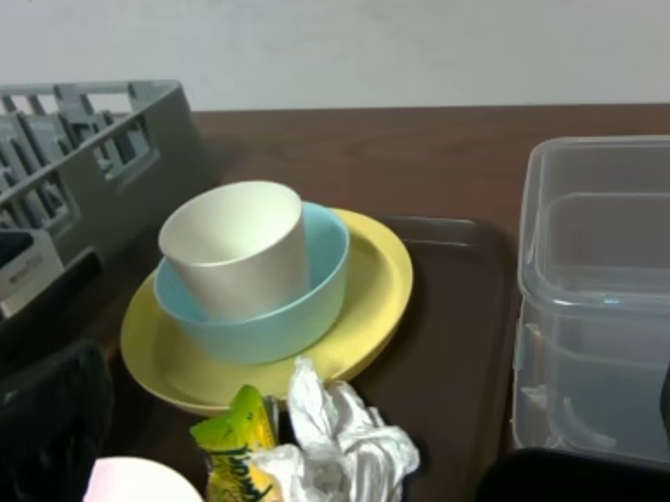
Straight-line check: does the light blue bowl at pixel 267,338 lie more than 150 mm from the fingertips? (Y/N) Y.
If the gripper's fingertips can travel only 500 mm, is the white cup within reach? (Y/N) Y.
